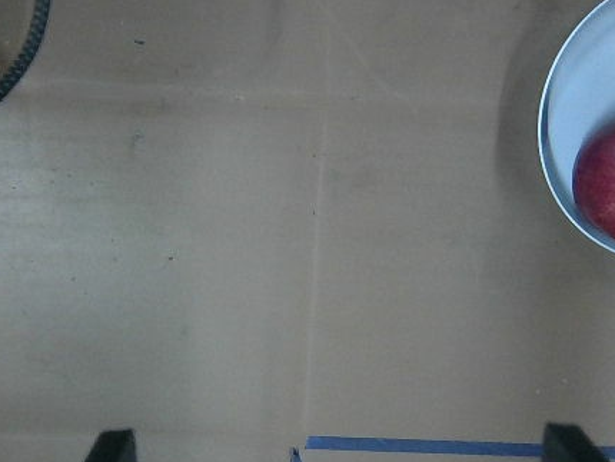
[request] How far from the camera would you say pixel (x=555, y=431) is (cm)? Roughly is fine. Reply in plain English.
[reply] Pixel (x=555, y=431) lies at roughly 14cm from the camera.
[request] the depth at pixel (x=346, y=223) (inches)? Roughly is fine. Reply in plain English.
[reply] Looking through the camera, pixel (x=346, y=223) is about 17in away.
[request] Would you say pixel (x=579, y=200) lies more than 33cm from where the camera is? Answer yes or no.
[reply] Yes.
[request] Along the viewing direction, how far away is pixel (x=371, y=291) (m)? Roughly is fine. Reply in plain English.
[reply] Seen from the camera, pixel (x=371, y=291) lies at a depth of 0.45m.
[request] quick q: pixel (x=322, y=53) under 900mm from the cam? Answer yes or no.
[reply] Yes.
